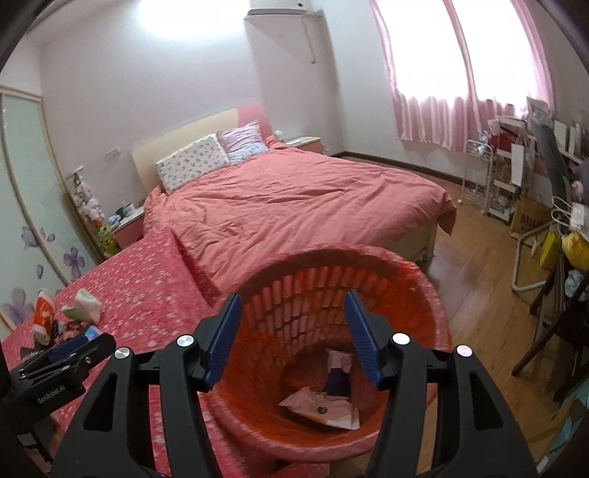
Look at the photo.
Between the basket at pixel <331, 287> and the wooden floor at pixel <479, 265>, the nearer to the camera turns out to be the basket.
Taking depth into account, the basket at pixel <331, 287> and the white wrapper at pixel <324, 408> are 21.6 cm apart.
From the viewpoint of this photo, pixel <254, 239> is 87.0 cm away.
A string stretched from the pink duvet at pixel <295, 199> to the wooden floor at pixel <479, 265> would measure 116.1 cm.
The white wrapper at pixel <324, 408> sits 30.4 cm from the camera.
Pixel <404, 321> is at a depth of 25.4 cm.
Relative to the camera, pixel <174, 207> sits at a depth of 147.3 cm.
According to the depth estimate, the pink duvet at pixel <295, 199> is 111.1 cm from the camera.
